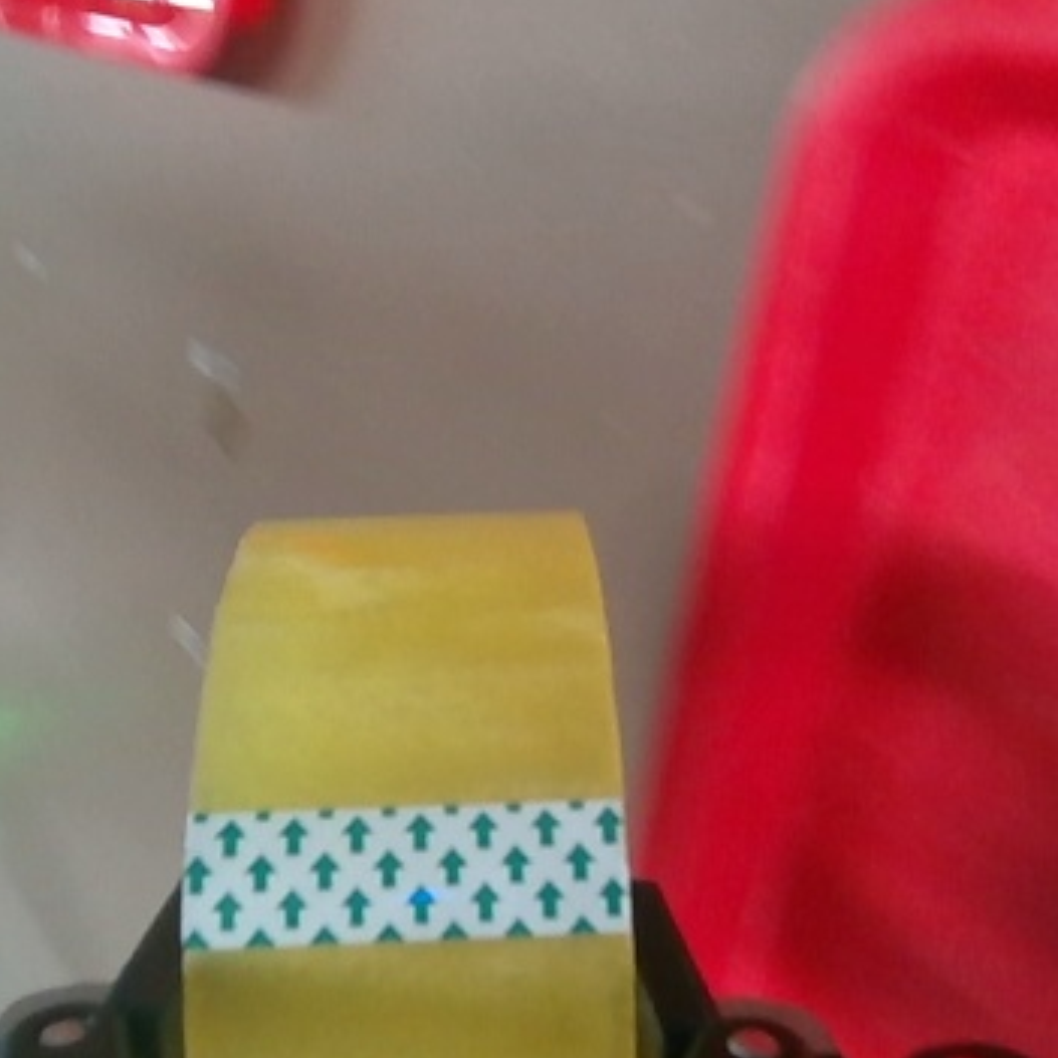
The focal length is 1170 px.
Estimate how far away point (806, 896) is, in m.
0.281
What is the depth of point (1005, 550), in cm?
23.3
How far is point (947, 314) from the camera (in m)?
0.236
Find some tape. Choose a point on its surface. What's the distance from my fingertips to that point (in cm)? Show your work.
Where the fingertips would meet: pixel (434, 936), depth ≈ 16.4 cm
Tape: pixel (405, 875), depth ≈ 13.1 cm
Ahead = object depth - fingertip depth = 13.1 - 16.4 = -3.3 cm
Right of the fingertips ≈ -0.1 cm
Down from the fingertips ≈ -1.9 cm
Total distance = sqrt(ahead^2 + right^2 + down^2) = sqrt((-3.3)^2 + (-0.1)^2 + (-1.9)^2) = 3.8 cm
